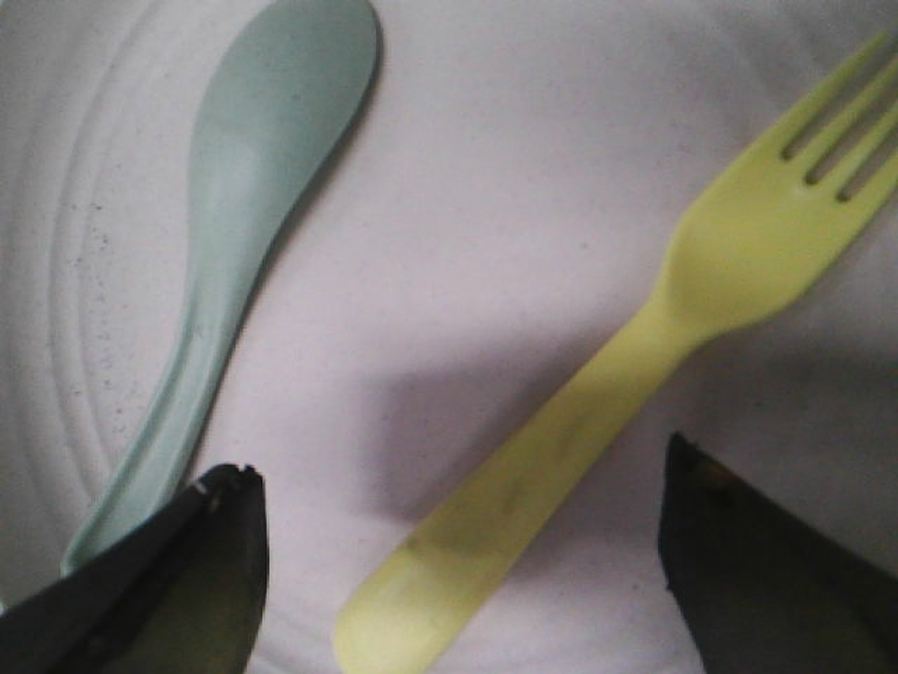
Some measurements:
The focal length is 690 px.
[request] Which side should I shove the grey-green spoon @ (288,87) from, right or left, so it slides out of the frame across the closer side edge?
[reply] right
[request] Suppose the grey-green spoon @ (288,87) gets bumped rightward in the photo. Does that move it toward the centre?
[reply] yes
